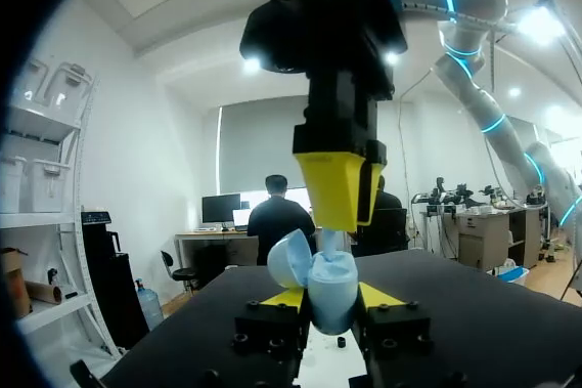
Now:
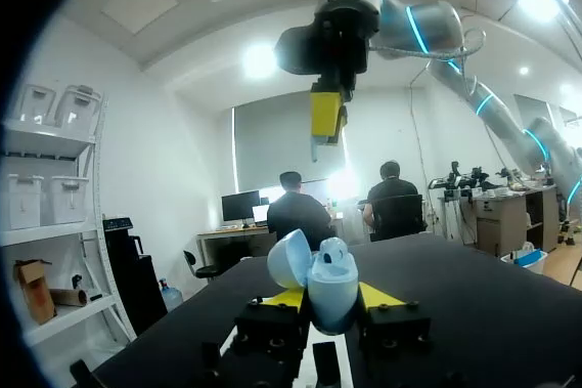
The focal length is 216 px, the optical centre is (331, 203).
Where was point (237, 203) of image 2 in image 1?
[218, 205]
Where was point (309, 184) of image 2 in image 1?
[293, 191]
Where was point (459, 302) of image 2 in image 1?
[470, 320]
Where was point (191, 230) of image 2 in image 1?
[170, 230]
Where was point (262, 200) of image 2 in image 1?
[242, 203]
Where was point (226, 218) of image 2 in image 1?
[205, 220]
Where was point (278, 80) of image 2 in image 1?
[268, 82]
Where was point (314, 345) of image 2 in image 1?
[352, 378]
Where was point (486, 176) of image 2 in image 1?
[470, 193]
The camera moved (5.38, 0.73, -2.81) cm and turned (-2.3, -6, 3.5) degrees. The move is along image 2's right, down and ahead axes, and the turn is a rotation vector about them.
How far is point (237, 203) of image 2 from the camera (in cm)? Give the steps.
Match in image 1: (218, 205)
Lens distortion: too large to triangulate
Depth ≈ 252.0 cm
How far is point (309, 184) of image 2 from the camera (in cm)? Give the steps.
Match in image 1: (293, 191)
Lens distortion: small
Corrected for the turn = (293, 191) rotated by (2.3, 6, -3.5) degrees = (315, 184)
Parallax in x = 315 - 309 = 6 px, too small to triangulate
Depth ≈ 242.5 cm
